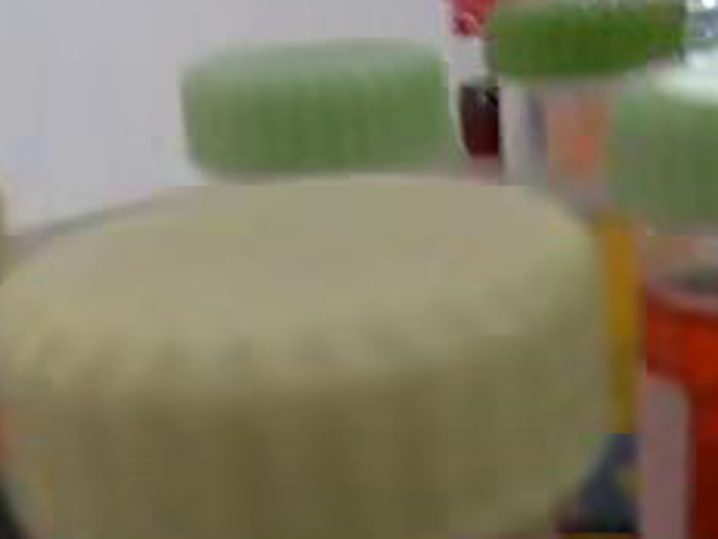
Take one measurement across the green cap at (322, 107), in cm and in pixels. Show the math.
Actual size ≈ 3.4 cm
Opposite edges: (183, 116), (446, 100)
Size in pixels = √((446 − 183)² + (116 − 100)²) = 263 px
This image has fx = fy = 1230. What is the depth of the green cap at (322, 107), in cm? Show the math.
Depth = focal length × actual size / size in pixels = 1230 × 3.4 / 263 = 15.9 cm
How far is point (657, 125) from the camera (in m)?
0.121
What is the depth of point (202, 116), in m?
0.155
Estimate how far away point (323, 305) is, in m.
0.063
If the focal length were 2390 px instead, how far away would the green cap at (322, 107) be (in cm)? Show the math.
Depth = focal length × actual size / size in pixels = 2390 × 3.4 / 263 = 30.9 cm
